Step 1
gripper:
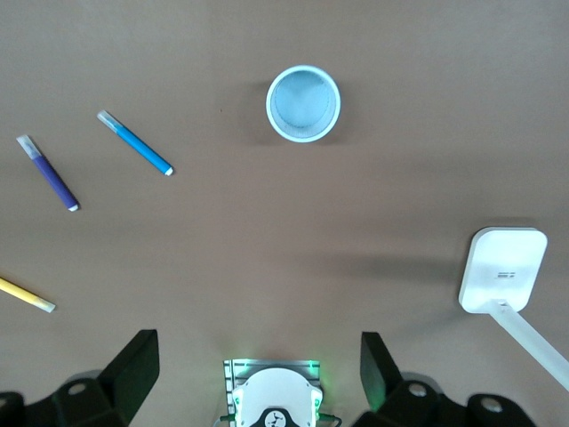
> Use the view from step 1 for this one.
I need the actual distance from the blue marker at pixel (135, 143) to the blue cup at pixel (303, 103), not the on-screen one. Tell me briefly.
26.3 centimeters
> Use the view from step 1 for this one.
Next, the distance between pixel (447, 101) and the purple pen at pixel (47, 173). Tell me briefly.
Around 62.7 centimeters, point to point.
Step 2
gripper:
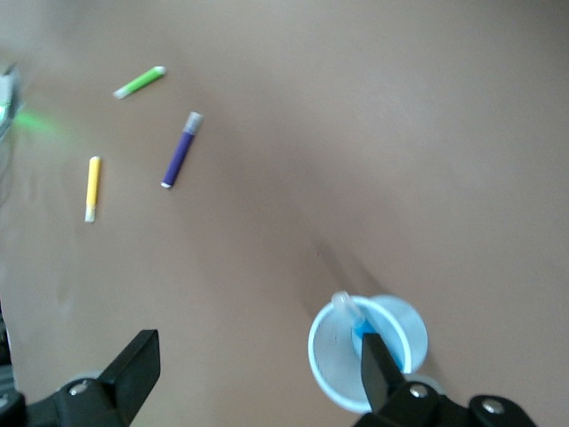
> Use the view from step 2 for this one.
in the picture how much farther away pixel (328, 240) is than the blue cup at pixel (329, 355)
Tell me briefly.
Estimated 8.4 centimeters.
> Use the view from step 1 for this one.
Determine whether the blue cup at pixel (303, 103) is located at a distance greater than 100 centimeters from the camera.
Nope
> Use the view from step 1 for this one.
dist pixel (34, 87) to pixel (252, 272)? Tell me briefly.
About 44.1 centimeters.
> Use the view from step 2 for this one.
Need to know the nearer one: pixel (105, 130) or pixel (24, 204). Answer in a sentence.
Pretty sure it's pixel (105, 130).
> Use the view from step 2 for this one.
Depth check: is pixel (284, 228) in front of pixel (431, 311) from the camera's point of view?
Nope
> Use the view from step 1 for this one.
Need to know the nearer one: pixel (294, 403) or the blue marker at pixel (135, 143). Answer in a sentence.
That would be the blue marker at pixel (135, 143).
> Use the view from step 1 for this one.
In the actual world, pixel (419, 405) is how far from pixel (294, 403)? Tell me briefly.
62.1 centimeters or so.
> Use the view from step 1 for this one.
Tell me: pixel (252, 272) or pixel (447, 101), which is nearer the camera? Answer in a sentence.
I'd say pixel (447, 101).
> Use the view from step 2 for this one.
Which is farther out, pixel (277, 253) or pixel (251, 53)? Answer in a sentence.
Pixel (251, 53) sits farther back.
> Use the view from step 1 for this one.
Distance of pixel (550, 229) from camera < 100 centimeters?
Yep
